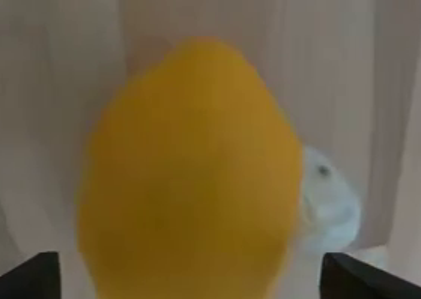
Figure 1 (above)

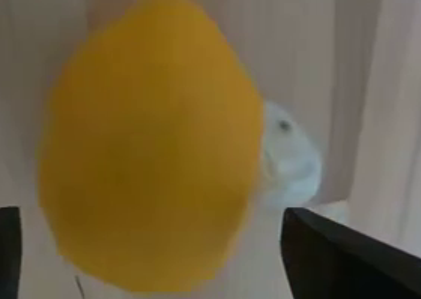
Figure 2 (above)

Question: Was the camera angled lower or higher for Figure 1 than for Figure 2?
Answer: higher

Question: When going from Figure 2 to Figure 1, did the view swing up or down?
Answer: up

